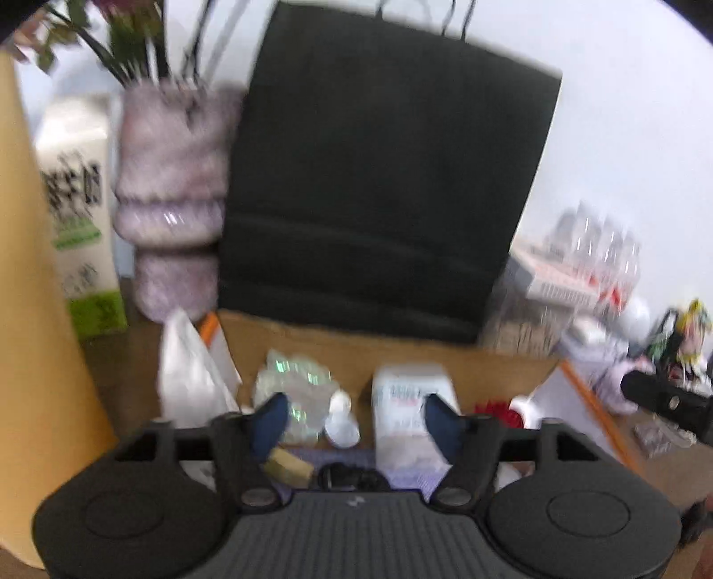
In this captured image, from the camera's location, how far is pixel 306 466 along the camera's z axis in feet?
0.643

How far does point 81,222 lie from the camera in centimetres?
19.8

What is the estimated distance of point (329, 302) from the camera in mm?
298

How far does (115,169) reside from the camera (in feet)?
0.667

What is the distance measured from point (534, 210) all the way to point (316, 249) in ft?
0.955

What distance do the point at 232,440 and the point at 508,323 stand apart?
0.304 metres

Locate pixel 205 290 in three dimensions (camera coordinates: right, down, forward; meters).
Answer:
(-0.151, -0.030, 0.306)

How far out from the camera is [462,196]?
0.248 meters

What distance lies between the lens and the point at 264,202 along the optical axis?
0.821ft

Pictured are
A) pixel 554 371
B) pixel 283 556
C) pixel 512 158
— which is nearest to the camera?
pixel 283 556

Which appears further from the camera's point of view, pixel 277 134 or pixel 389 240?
pixel 389 240

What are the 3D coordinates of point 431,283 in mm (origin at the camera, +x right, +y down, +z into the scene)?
(67, -33, 291)

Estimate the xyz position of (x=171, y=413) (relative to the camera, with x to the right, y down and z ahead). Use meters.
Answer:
(-0.086, 0.043, 0.132)

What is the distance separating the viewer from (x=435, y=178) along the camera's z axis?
242 millimetres

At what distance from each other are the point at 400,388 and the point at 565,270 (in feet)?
0.707

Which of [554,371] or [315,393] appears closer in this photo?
[315,393]

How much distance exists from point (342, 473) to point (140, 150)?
28.7 cm

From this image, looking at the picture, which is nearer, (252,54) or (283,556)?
(283,556)

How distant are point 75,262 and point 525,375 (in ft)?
1.426

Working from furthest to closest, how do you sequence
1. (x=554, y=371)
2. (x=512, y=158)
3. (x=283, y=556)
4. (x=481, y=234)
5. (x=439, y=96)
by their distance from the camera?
1. (x=554, y=371)
2. (x=481, y=234)
3. (x=512, y=158)
4. (x=439, y=96)
5. (x=283, y=556)

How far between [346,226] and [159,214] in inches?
6.32

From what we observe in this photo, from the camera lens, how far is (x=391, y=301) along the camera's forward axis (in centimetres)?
29.9

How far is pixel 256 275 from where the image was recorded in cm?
28.3
